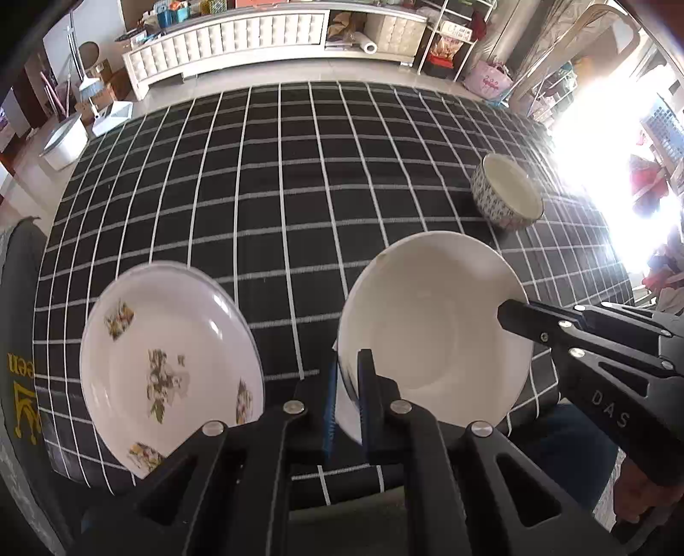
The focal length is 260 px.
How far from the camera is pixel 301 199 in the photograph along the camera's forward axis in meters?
0.273

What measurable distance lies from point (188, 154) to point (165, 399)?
0.984 feet

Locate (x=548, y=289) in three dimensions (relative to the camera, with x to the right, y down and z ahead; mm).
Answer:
(287, 4, 292)

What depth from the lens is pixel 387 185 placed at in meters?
0.297

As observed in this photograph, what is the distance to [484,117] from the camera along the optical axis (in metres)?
0.412

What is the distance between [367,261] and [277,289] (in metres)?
0.092

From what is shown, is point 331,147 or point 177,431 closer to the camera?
point 177,431

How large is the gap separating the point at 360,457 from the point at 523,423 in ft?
0.645

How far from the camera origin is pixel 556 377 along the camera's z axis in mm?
249

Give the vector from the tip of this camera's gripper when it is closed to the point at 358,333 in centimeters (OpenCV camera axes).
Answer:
(0.7, -1.1, 0.2)

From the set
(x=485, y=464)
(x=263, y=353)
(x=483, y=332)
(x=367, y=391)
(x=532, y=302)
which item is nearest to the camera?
(x=485, y=464)

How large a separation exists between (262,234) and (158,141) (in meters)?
0.264

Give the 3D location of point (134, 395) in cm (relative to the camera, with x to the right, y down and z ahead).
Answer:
(-18.8, 9.7, 16.0)

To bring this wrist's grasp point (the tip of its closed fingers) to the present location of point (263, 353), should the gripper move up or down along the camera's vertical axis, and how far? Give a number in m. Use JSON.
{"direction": "down", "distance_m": 0.024}

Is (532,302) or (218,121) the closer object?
(532,302)

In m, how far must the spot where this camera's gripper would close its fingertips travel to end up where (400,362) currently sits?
0.041

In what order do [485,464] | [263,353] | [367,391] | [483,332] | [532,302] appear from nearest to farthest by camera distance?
[485,464], [367,391], [532,302], [483,332], [263,353]

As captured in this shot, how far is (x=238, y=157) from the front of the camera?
0.281 meters

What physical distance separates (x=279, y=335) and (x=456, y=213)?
251 millimetres

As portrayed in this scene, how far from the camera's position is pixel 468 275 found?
0.145 m

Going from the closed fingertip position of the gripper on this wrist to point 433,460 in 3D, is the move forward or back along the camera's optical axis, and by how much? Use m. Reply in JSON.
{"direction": "back", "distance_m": 0.077}

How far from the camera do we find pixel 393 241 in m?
0.273

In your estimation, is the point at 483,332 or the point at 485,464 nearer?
the point at 485,464

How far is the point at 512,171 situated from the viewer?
0.948 ft

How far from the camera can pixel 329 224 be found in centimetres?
26.8

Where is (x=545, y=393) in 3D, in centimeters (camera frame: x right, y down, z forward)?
(25.3, 13.5, 24.0)

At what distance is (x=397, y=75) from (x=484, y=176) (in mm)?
1485
